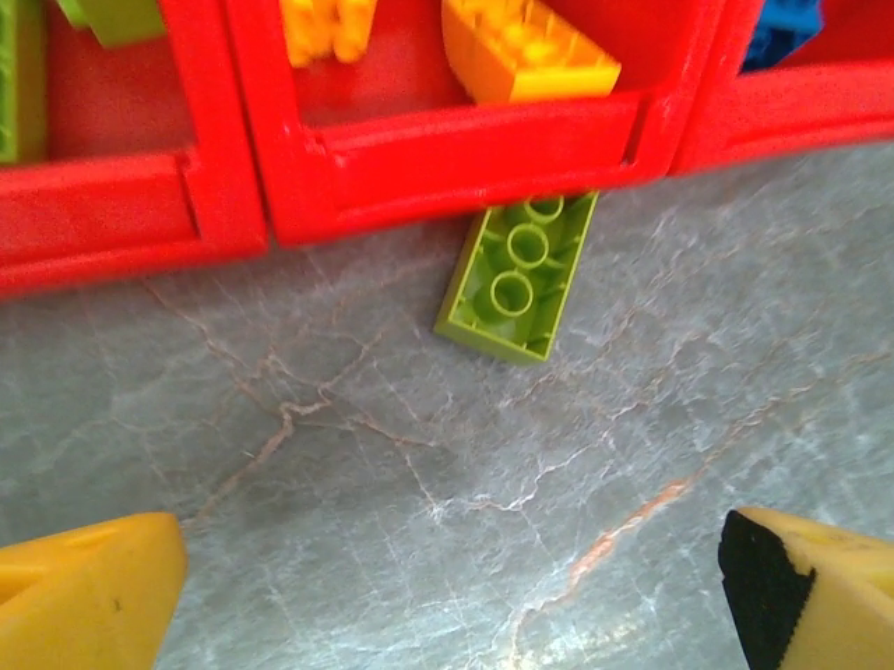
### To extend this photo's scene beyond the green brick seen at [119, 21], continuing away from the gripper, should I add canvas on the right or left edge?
Left

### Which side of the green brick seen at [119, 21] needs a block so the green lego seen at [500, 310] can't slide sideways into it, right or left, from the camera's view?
Right

